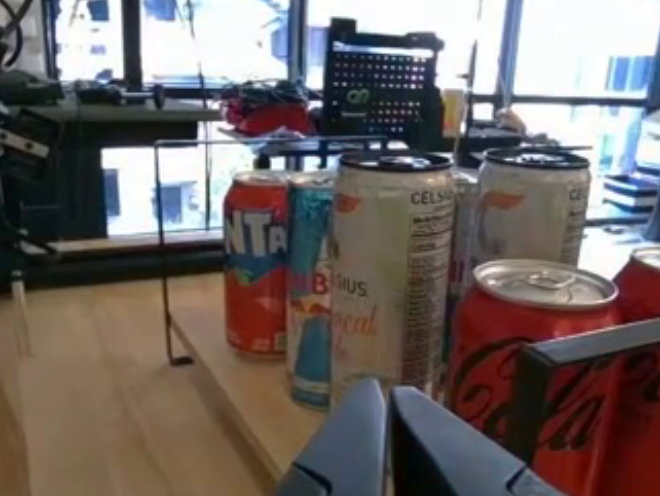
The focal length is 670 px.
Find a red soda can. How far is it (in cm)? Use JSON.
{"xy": [258, 192], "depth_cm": 42.4}
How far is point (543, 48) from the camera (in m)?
4.684
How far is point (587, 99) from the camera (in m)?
4.918
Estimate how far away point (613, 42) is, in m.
4.881
